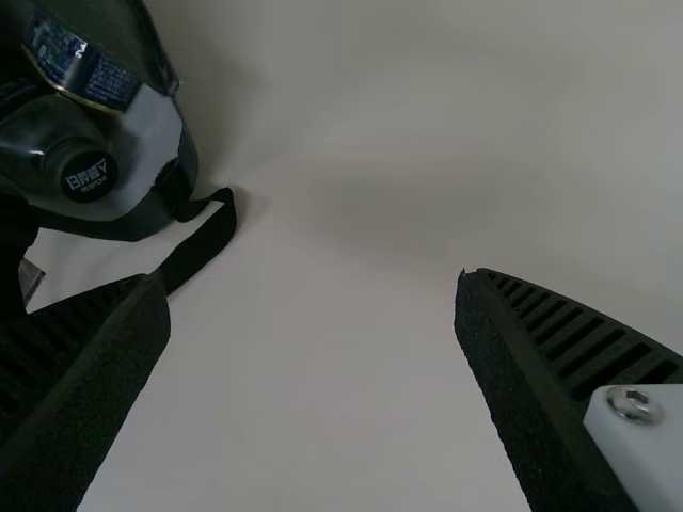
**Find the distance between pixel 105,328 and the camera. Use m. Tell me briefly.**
I'd estimate 0.09 m.

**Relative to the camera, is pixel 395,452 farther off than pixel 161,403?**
No.

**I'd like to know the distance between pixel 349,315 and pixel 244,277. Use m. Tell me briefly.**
Around 0.07 m.

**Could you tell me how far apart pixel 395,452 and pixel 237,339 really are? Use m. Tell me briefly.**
My estimate is 0.11 m.

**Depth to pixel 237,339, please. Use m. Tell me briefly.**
Roughly 0.26 m.

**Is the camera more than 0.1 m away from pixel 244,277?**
Yes.

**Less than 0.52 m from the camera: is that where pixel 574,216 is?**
Yes.

